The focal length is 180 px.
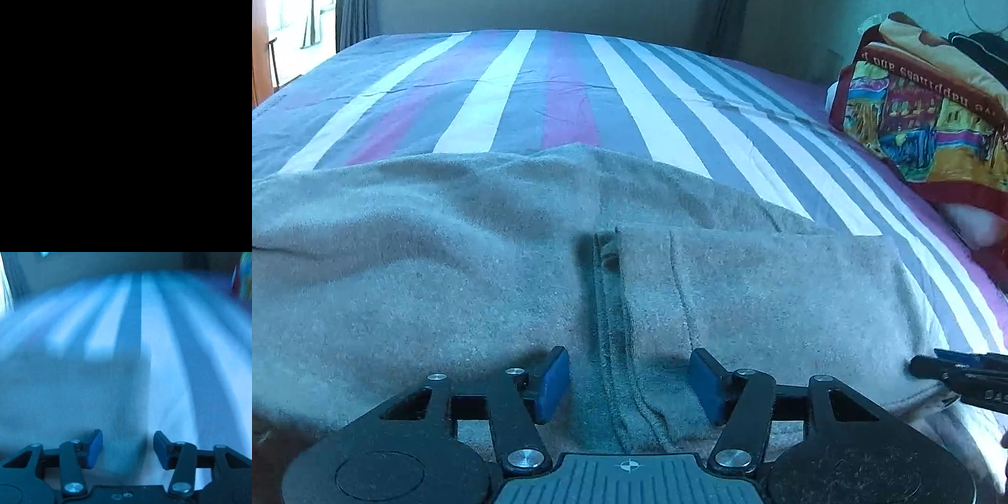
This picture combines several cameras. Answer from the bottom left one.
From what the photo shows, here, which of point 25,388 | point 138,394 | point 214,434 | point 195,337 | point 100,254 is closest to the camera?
point 214,434

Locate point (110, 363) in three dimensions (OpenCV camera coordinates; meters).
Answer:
(-0.023, -0.023, 0.280)

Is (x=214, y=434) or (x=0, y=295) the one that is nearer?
(x=214, y=434)

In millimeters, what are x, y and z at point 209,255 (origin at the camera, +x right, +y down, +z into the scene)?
(825, -1263, 1395)

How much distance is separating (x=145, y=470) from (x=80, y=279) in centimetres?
195.1

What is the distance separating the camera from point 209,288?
2.415 feet

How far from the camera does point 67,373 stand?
0.905 feet

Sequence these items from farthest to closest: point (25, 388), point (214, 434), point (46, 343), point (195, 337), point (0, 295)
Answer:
point (0, 295), point (46, 343), point (195, 337), point (25, 388), point (214, 434)

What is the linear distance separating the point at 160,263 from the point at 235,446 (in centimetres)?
190.1

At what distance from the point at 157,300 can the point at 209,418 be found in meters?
0.50

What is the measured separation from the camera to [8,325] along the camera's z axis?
2.491ft

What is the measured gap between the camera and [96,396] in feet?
0.73

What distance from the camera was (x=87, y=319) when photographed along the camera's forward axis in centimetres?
50.8

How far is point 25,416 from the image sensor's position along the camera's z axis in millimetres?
210

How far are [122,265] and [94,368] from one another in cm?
174.1

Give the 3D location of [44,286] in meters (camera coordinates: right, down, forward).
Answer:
(-0.892, -1.018, 1.688)

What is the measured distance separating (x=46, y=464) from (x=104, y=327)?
1.249 ft

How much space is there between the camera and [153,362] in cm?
26.7

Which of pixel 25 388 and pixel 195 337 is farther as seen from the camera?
pixel 195 337

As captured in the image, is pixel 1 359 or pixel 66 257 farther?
pixel 66 257

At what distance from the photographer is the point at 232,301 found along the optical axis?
54.7 cm

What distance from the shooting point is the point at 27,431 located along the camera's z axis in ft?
0.62

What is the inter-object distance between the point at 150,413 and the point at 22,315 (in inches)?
39.32
